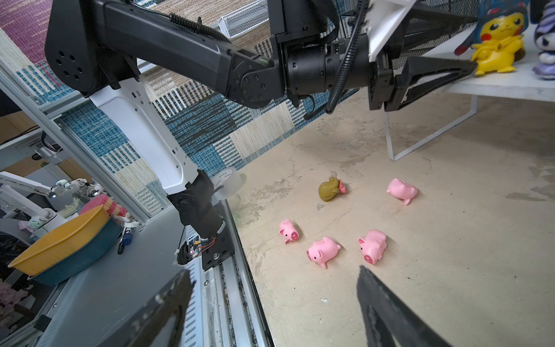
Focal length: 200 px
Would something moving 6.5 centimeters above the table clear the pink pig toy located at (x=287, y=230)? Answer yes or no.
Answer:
Yes
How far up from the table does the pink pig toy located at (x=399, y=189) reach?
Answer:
3.8 centimeters
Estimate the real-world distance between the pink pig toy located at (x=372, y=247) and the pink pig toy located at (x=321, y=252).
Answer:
7.2 centimeters
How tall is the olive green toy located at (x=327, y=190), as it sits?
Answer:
3.3 centimeters
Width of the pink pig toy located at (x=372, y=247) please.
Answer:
4.0 centimeters
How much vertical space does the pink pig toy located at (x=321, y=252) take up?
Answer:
2.9 centimeters
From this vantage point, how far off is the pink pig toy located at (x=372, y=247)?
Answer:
26.6 centimeters
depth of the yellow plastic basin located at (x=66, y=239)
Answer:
56.0 centimeters
